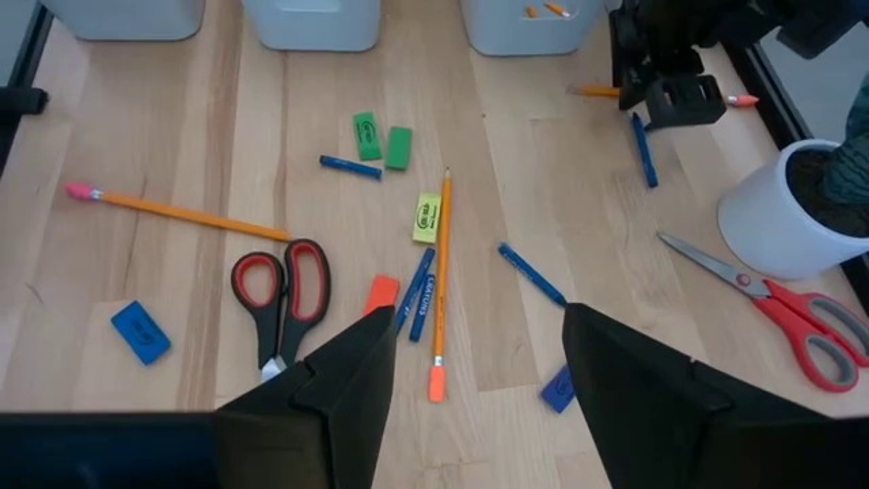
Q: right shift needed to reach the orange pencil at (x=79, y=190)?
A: no
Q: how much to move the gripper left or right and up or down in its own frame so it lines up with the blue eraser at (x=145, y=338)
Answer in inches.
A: Aligning the claw with the blue eraser at (x=145, y=338) in the end effector's frame takes 8.7 in to the left and 4.6 in down.
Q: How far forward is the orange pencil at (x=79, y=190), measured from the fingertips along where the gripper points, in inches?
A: The orange pencil at (x=79, y=190) is 9.9 in ahead.
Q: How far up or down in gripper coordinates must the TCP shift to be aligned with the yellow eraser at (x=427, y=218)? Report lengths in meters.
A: The up/down move of the end effector in its own frame that lines it up with the yellow eraser at (x=427, y=218) is 0.053 m down.
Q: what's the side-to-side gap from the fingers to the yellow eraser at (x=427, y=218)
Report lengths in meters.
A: Probably 0.019 m to the left.
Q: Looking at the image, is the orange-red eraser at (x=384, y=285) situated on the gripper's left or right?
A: The answer is left.
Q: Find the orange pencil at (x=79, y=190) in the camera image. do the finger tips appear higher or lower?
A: The finger tips are lower in the camera image.
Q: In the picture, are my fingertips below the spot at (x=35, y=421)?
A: No.
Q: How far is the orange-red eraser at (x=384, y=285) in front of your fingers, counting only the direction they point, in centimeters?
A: About 21.8 cm, forward only.
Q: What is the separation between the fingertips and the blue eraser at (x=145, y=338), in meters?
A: Around 0.305 m to the blue eraser at (x=145, y=338).
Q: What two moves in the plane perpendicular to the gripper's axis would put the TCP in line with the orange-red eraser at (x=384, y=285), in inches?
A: Go 2.0 in to the left and 3.7 in down.
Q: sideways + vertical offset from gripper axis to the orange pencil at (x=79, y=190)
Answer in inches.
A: The alignment correction needed for the orange pencil at (x=79, y=190) in the tool frame is 11.9 in to the left and 1.0 in down.
